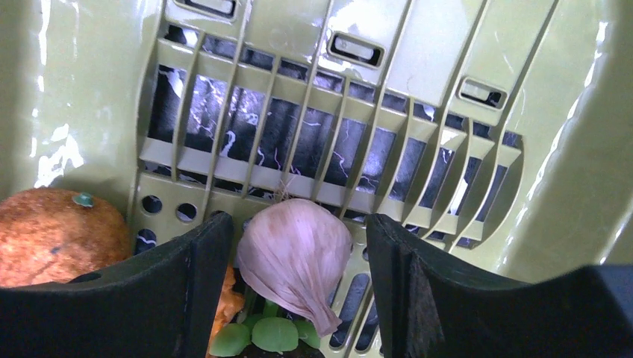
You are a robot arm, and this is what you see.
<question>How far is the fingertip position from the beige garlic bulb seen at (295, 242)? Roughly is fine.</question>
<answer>25 millimeters</answer>
